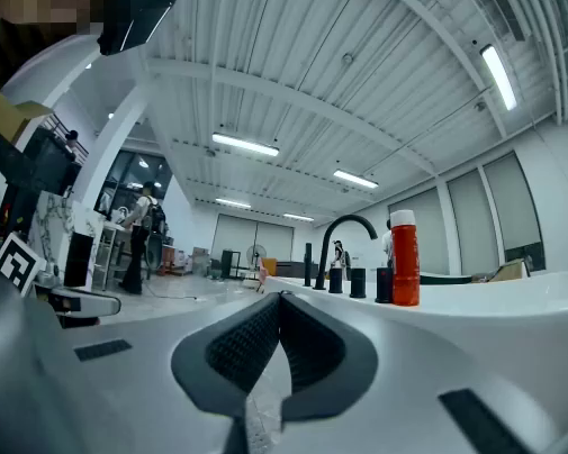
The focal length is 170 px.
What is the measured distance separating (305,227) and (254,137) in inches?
166.78

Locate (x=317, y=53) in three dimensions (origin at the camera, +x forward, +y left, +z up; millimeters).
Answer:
(1355, -403, 1991)

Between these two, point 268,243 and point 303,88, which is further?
point 268,243

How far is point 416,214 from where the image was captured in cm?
358.9

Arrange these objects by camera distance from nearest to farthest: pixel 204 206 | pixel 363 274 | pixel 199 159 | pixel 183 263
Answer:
pixel 363 274, pixel 199 159, pixel 183 263, pixel 204 206

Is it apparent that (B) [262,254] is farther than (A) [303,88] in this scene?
Yes

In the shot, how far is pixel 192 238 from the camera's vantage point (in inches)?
199.61

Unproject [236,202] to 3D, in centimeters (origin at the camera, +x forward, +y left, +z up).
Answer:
(517.1, 148.7, 74.4)

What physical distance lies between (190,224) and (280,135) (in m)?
4.119

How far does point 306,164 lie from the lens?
11.621 feet

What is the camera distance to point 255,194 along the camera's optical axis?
509.9cm

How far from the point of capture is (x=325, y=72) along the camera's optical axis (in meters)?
1.589

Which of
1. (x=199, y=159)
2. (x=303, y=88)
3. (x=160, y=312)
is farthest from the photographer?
(x=199, y=159)

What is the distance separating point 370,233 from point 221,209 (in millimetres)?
5690

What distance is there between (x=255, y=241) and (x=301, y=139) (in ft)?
13.010

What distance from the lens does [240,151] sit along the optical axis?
3.192 meters

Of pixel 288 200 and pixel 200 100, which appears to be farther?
pixel 288 200

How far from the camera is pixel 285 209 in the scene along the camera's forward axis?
5.708 meters

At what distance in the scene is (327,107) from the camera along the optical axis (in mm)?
2035

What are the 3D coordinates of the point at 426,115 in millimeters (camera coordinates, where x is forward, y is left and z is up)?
(1875, -2308, 1714)

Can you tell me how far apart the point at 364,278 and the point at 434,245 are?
13.365ft

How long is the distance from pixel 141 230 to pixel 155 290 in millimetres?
897

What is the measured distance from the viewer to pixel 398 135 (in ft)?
7.941
